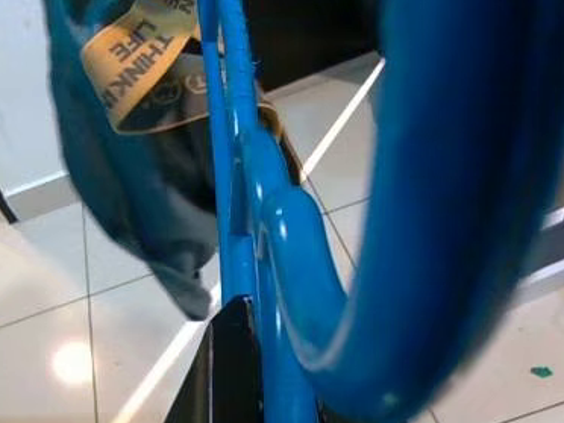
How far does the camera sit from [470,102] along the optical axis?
59mm

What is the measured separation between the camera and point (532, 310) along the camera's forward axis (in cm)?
105.8

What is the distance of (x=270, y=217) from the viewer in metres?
0.073

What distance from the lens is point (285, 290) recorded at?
0.223ft

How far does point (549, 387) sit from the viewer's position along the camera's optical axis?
968 millimetres

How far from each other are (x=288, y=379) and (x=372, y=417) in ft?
0.043

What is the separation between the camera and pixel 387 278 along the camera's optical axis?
0.203 feet

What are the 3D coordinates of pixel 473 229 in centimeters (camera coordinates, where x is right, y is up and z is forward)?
(1.8, -0.2, 6.0)

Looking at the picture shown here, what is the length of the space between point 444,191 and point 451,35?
0.047 ft

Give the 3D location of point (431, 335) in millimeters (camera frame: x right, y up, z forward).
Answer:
(14, -12, 61)

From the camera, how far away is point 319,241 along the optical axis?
0.233 ft

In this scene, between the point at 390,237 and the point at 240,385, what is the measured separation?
2.7cm

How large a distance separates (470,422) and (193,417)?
0.978 metres

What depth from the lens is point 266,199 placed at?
3.04 inches

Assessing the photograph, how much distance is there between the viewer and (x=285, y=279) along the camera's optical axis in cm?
6.9

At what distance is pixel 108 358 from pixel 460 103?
1205mm

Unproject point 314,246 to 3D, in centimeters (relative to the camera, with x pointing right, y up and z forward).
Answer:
(0.4, -0.4, 7.1)
